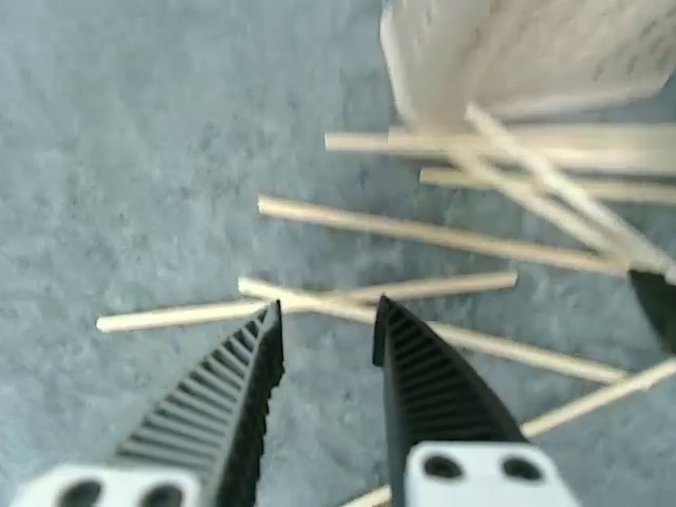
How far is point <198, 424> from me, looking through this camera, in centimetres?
8.8 cm
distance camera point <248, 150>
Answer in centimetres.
23.8 cm
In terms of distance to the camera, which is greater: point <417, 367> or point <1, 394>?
Point <1, 394>
